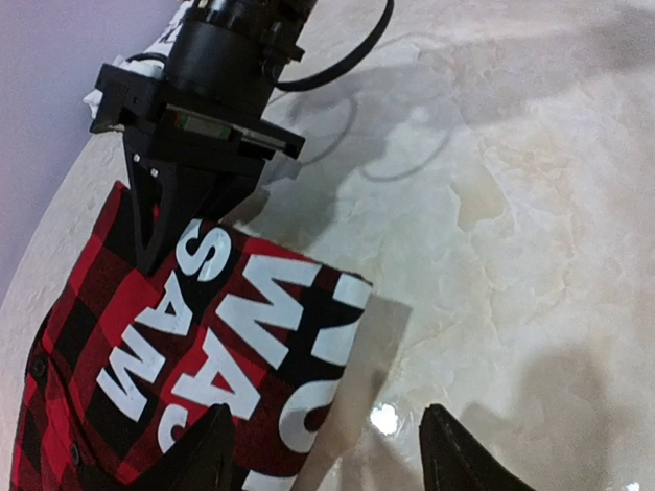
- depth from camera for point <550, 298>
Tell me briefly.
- 14.0 centimetres, roughly.
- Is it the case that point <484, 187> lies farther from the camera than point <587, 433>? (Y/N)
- Y
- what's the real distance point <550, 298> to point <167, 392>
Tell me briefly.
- Roughly 17.6 centimetres in a straight line.
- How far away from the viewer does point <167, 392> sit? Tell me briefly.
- Around 13.7 centimetres.
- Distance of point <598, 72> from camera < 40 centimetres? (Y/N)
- Y
